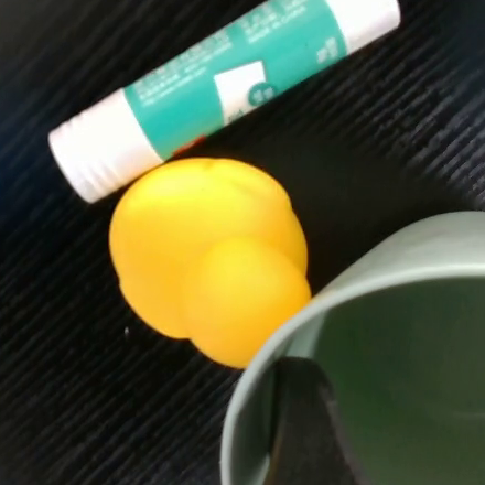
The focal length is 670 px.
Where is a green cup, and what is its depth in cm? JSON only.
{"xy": [402, 332], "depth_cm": 17.7}
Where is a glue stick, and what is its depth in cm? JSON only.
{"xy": [226, 77], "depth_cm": 15.3}
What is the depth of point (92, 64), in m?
0.17
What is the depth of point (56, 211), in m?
0.18
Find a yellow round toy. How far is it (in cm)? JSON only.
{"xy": [209, 258], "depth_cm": 14.8}
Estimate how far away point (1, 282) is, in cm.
18.8
